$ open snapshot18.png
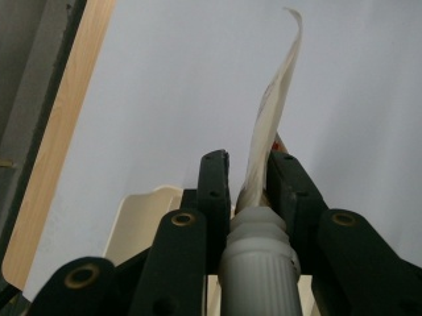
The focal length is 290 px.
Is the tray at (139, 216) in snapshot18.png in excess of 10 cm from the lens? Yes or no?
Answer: Yes
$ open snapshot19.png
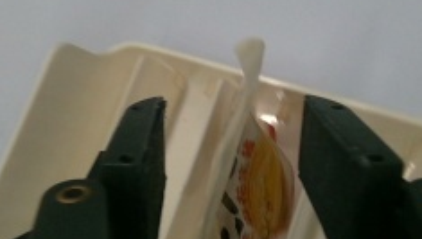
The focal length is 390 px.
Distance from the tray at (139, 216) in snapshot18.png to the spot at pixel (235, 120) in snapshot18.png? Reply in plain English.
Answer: The distance separating the spot at pixel (235, 120) in snapshot18.png and the tray at (139, 216) in snapshot18.png is roughly 15.6 cm.
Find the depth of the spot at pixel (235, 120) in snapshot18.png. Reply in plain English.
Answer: The range from the camera to the spot at pixel (235, 120) in snapshot18.png is 34.5 cm.
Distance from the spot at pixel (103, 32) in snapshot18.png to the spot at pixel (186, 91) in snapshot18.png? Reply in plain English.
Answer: The distance separating the spot at pixel (186, 91) in snapshot18.png and the spot at pixel (103, 32) in snapshot18.png is roughly 20.7 cm.
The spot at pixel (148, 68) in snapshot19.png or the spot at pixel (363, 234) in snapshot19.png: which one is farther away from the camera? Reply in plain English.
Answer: Looking at the spot at pixel (148, 68) in snapshot19.png and the spot at pixel (363, 234) in snapshot19.png, the one further back is the spot at pixel (148, 68) in snapshot19.png.
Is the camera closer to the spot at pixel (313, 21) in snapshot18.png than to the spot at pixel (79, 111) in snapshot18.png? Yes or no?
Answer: Yes
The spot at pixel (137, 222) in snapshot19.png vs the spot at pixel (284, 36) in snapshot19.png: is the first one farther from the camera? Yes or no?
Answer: No
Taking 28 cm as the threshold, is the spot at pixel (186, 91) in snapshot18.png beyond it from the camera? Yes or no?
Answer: Yes
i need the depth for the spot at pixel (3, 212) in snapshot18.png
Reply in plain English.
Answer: The estimated depth of the spot at pixel (3, 212) in snapshot18.png from the camera is 128.7 cm.
